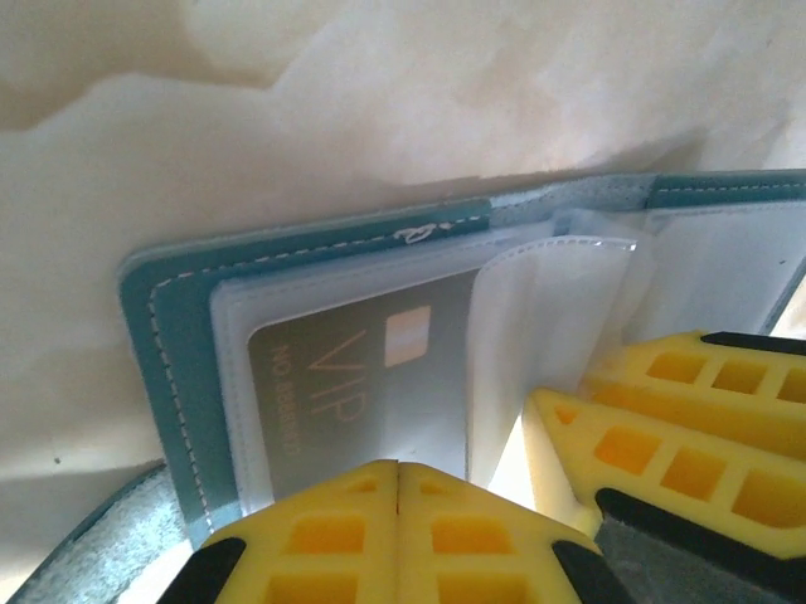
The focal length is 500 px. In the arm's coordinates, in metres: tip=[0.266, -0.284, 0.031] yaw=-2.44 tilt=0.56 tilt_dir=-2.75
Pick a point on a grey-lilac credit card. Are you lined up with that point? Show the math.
Grey-lilac credit card: pixel (340, 391)
Where the gripper would land: (377, 455)
Offset right in the image ≈ -0.006 m
Offset up in the image ≈ 0.019 m
Image right, in the arm's axes = (cos(yaw), sin(yaw)) = (cos(-2.44), sin(-2.44)) = (-0.764, -0.645)
Image up, in the arm's axes = (-sin(yaw), cos(yaw)) = (0.645, -0.764)
Move = offset right · image right + offset up · image up = -0.006 · (-0.764, -0.645) + 0.019 · (0.645, -0.764) = (0.017, -0.011) m
Target = tip + move = (0.266, -0.284) + (0.017, -0.011) = (0.283, -0.295) m
Length of the move = √(0.017² + (-0.011)²) = 0.02025 m
Lined up (within 0.02 m)? 0.02025 ≥ 0.02, so no
